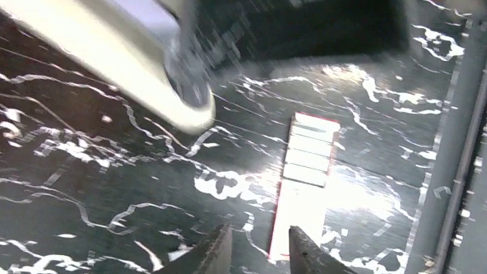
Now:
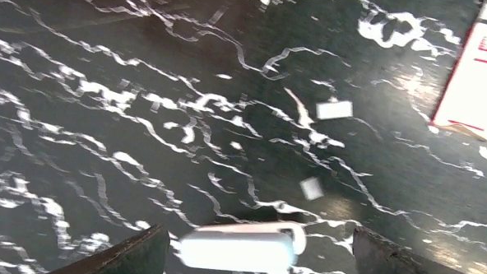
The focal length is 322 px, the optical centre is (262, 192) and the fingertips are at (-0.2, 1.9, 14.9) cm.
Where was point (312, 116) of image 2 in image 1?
[164, 263]
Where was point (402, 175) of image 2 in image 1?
out of view
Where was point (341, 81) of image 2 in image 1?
[187, 230]
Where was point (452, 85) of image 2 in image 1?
[276, 224]
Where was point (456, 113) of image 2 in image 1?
[285, 248]
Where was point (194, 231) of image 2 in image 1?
out of view
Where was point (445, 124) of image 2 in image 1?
[279, 257]
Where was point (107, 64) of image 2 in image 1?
out of view
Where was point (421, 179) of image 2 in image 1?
out of view
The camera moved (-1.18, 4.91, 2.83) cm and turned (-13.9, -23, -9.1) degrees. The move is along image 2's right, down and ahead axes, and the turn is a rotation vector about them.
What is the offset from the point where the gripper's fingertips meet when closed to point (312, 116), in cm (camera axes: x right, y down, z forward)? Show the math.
In image 1: (164, 263)
Lens distortion: small
With the camera's turn undone = (164, 263) rotated by (13.9, 23, 9.1) degrees = (294, 177)
Shift in y = 177 − 116 = 61 px
Pixels from centre = 177 − 192 = -15 px
Depth = (focal length × move down − pixels from centre × move ahead) ÷ shift = (322 × 4.91 − (-15) × 2.83) ÷ 61 = (1581.02 − (-42.45)) ÷ 61 = 1623.47 ÷ 61 = 26.6 cm
Right of the camera = (x − centre x) × depth ÷ focal length = (312 − 262) × 26.6 ÷ 322 = 4.1 cm
Down from the camera = (y − centre y) × depth ÷ focal length = (116 − 192) × 26.6 ÷ 322 = -6.3 cm
Offset = (right, down, depth) − fingertips = (4.1, -6.3, 26.6) − (-0.2, 1.9, 14.9) = (4.3, -8.2, 11.7) cm
Between the fingers? no
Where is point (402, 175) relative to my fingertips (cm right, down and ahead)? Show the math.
In image 1: out of view, so can't triangulate
Estimated depth ≈ 24.8 cm
Right of the camera = (x − centre x) × depth ÷ focal length = (402 − 262) × 24.8 ÷ 322 = 10.8 cm
Down from the camera = (y − centre y) × depth ÷ focal length = (175 − 192) × 24.8 ÷ 322 = -1.3 cm
Offset = (right, down, depth) − fingertips = (10.8, -1.3, 24.8) − (-0.2, 1.9, 14.9) = (11.0, -3.2, 9.9) cm
Between the fingers? no
